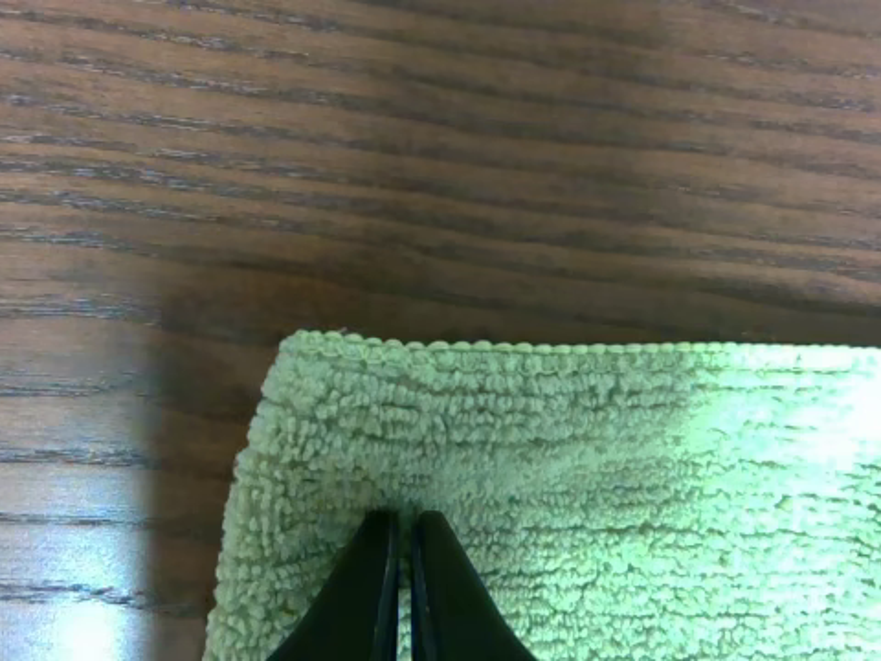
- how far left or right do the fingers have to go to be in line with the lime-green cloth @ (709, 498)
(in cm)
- From here, 5.3 centimetres to the right.
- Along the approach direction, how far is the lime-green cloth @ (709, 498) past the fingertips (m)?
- That'd be 0.007 metres.
